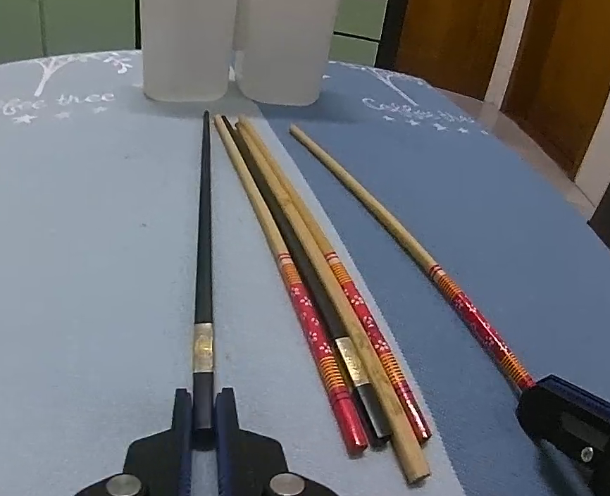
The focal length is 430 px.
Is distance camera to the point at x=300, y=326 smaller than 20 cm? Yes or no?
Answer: Yes
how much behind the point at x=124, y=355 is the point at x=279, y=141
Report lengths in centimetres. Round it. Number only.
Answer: 14
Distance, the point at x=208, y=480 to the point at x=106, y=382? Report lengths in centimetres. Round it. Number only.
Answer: 5
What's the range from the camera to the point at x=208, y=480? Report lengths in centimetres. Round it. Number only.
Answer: 11
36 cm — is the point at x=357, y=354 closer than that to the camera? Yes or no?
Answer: Yes
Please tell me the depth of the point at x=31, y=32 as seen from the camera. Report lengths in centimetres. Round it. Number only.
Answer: 155
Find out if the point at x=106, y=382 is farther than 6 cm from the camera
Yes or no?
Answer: Yes
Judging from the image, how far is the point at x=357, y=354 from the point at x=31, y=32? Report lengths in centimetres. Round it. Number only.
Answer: 217
